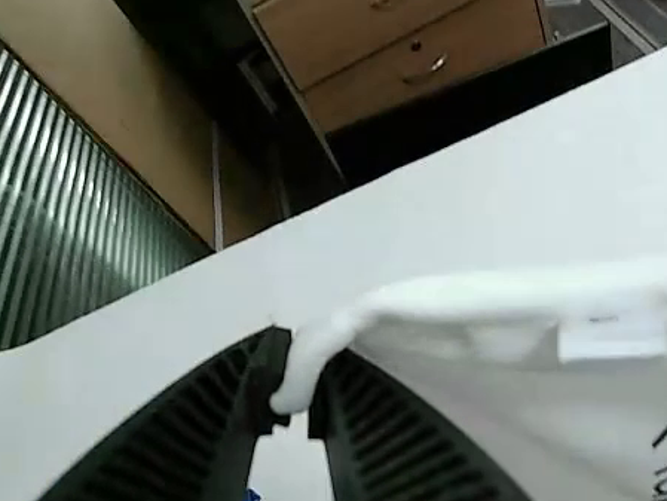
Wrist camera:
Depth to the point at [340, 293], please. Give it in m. 0.551 m
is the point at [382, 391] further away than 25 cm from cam no
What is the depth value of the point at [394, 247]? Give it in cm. 55.9 cm
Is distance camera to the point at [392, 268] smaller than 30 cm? no
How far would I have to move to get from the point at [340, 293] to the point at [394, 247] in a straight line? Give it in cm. 5.9 cm
